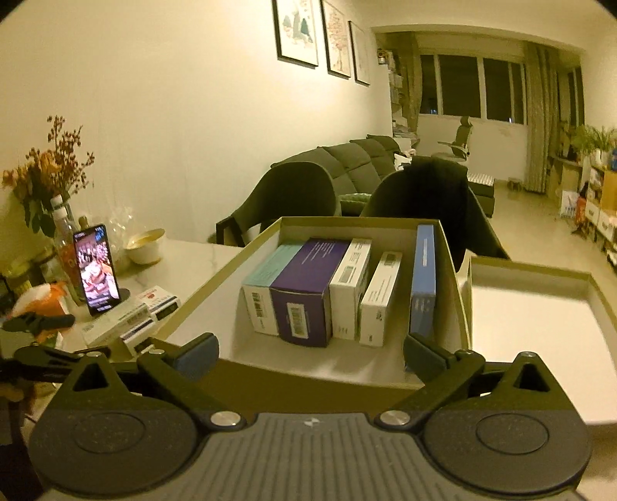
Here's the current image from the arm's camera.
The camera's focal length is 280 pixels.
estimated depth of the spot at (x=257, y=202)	1.26 metres
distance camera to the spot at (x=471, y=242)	0.84 metres
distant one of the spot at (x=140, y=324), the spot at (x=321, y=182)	The spot at (x=321, y=182)
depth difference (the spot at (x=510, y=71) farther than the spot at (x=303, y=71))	1.27 metres
